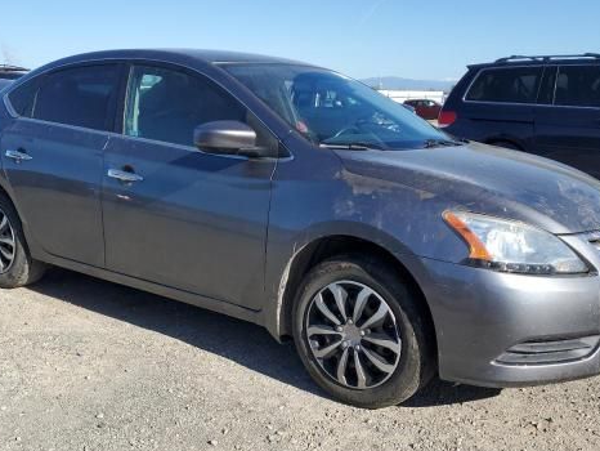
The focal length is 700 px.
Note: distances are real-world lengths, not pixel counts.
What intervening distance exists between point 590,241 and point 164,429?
2.09 metres

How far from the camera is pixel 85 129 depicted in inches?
178

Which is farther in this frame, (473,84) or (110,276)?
(473,84)

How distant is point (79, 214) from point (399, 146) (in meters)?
2.06

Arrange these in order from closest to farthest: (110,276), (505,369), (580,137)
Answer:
(505,369)
(110,276)
(580,137)

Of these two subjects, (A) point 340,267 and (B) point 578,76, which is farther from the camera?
(B) point 578,76

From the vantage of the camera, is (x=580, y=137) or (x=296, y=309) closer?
(x=296, y=309)

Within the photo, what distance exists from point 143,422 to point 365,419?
1.03 m

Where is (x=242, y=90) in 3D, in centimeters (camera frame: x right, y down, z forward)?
(-31, -73, 386)

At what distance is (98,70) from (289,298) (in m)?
2.16

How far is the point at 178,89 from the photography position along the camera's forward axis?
4.16 metres

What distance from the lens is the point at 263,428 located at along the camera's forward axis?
126 inches

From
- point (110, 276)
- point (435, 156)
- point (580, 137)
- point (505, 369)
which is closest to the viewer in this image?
point (505, 369)

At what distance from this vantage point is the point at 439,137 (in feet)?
14.6

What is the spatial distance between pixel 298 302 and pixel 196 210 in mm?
783

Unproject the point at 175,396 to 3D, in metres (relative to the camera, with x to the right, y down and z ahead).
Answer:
(-0.62, 0.85, 3.50)

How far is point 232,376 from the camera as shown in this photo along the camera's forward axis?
374cm

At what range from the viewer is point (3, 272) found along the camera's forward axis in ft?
16.9

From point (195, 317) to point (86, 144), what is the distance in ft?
4.27

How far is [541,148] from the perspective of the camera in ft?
29.4

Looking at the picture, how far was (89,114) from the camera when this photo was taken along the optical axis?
15.0 ft

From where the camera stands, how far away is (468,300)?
2981mm

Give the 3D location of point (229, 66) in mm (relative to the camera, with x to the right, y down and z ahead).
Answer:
(-408, -926, 4120)
